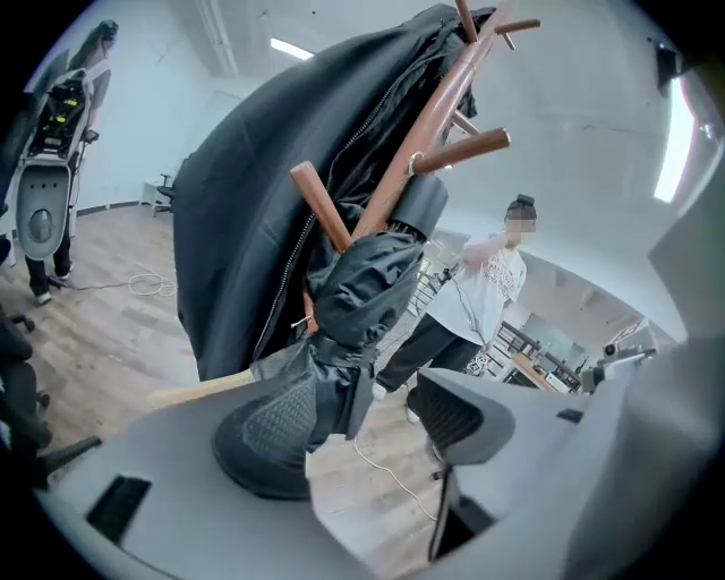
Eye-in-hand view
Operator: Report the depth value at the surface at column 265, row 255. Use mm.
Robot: approximately 164mm
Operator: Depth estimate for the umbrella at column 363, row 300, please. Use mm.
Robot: approximately 121mm
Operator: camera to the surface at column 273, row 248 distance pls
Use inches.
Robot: approximately 6.5in
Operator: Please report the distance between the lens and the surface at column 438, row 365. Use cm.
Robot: approximately 100.7cm
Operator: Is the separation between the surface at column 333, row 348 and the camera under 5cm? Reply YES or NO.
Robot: NO
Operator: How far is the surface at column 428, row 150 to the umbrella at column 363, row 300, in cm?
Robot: approximately 15.9cm
